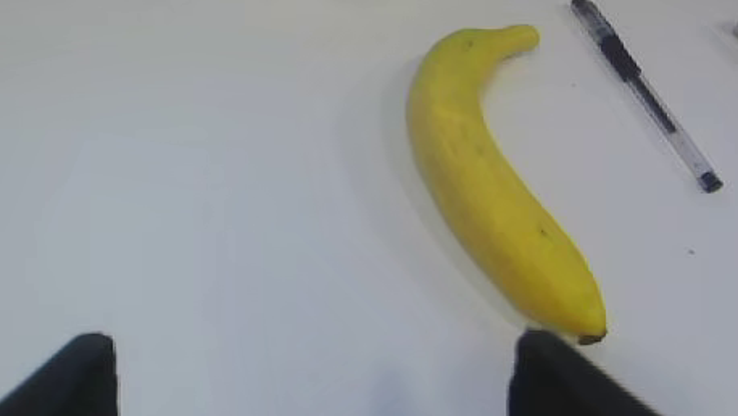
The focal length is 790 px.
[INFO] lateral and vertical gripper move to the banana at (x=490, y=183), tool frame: 8.7 cm to the right and 6.2 cm down
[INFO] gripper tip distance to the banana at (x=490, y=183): 26.8 cm
